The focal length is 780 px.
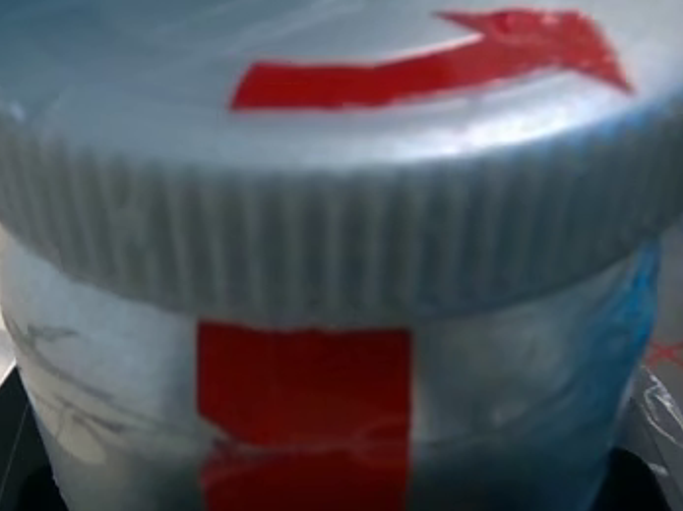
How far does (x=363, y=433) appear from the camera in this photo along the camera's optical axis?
0.06 metres

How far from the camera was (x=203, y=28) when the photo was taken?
2.34 inches

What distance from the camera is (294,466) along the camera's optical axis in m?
0.06

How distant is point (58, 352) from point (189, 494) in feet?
0.05

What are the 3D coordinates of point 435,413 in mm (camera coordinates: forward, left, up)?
(62, -7, -12)

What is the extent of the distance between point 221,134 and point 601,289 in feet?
0.11

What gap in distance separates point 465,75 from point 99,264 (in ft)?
0.10

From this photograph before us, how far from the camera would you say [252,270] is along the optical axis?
5.4cm

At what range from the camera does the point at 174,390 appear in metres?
0.06

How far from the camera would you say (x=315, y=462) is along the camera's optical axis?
0.202 feet

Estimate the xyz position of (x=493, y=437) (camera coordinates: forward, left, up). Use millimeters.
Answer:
(66, -12, -15)

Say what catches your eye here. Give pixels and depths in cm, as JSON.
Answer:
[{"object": "bottle", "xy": [308, 425], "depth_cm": 6.0}]

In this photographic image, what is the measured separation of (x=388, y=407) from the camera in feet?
0.20

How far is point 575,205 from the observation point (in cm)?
5.5

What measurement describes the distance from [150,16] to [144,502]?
0.04 m
